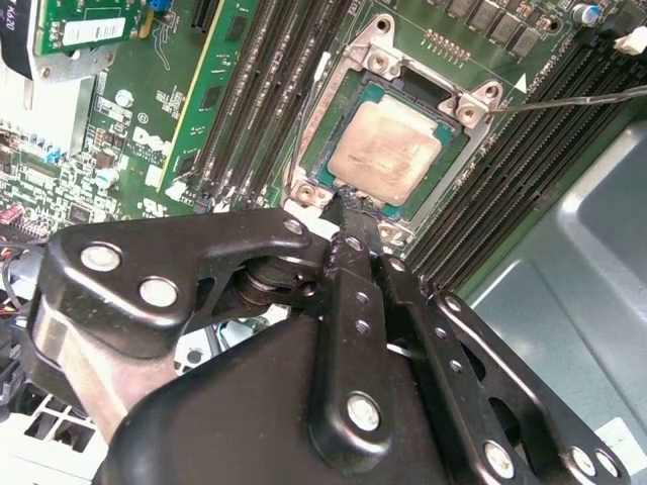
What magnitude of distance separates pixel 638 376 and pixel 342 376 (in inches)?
4.89

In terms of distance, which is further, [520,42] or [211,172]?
[211,172]

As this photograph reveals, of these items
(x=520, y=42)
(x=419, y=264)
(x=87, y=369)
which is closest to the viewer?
(x=87, y=369)

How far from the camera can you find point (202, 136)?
0.185 m

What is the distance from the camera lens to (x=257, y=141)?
194 millimetres

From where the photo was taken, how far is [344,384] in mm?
65

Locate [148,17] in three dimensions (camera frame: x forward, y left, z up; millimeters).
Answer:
(161, 70, 91)

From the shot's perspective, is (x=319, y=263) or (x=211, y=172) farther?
(x=211, y=172)

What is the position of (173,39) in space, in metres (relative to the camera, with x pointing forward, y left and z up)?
(0.175, 0.065, 0.088)

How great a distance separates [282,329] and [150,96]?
15.7 cm

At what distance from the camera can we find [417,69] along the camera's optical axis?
0.171 meters

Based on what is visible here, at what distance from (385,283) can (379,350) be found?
3.9 cm

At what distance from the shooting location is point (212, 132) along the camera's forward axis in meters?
0.190

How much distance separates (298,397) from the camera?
0.066 metres

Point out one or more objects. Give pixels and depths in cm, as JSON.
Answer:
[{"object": "square beige cpu", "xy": [389, 152], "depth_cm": 18.6}]

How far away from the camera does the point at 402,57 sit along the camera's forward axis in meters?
0.169

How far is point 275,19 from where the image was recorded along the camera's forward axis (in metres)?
0.166

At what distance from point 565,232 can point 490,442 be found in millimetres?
154
